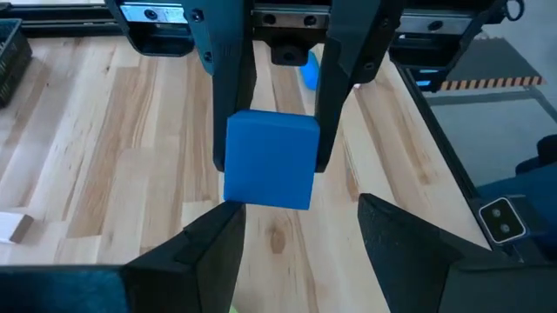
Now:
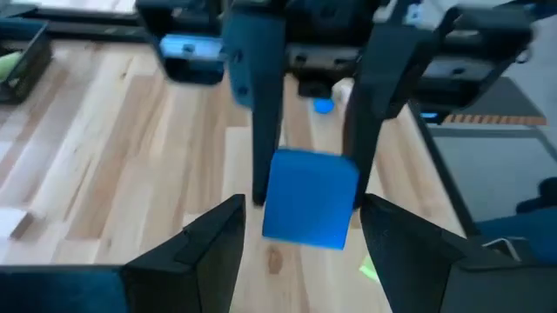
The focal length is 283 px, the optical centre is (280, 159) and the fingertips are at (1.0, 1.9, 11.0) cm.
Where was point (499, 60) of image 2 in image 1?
[477, 11]
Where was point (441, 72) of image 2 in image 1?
[417, 27]
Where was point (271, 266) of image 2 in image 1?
[274, 246]
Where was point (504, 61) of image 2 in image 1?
[483, 11]
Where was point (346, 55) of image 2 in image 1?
[317, 13]
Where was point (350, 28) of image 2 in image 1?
out of view
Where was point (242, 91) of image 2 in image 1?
[208, 57]
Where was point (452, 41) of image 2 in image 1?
out of view
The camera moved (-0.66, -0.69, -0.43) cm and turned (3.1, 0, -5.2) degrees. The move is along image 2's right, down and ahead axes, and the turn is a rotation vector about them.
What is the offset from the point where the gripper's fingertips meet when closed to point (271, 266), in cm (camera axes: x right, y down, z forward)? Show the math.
In image 1: (274, 246)
Lens distortion: small
With the camera's turn undone = (274, 246) rotated by (-3.1, 0, 5.2) degrees = (265, 262)
Parallax in x = 265 − 271 = -6 px, too small to triangulate
Estimated depth ≈ 31.4 cm
Right of the camera ≈ -0.9 cm
Down from the camera ≈ 12.0 cm
From the fingertips = (right, down, depth) − fingertips = (-0.9, 12.0, 31.4) − (1.0, 1.9, 11.0) = (-1.9, 10.1, 20.4) cm
If I closed now, would that point be between the fingertips? no
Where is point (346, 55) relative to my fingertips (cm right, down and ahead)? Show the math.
In image 1: (317, 13)
Lens distortion: small
With the camera's turn undone = (317, 13) rotated by (-3.1, 0, 5.2) degrees = (328, 36)
Parallax in y = 36 − 55 = -19 px
Pixels from centre = 36 − 159 = -123 px
Depth = (focal length × move down − pixels from centre × move ahead) / parallax = (283 × (-0.69) − (-123) × (-0.43)) / (-19) = (-195.27 − 52.89) / (-19) = -248.16 / (-19) = 13.1 cm
Right of the camera = (x − centre x) × depth / focal length = (346 − 280) × 13.1 / 283 = 3.1 cm
Down from the camera = (y − centre y) × depth / focal length = (55 − 159) × 13.1 / 283 = -4.8 cm
From the fingertips = (right, down, depth) − fingertips = (3.1, -4.8, 13.1) − (1.0, 1.9, 11.0) = (2.1, -6.7, 2.1) cm
If I closed now, would that point be between the fingertips? no
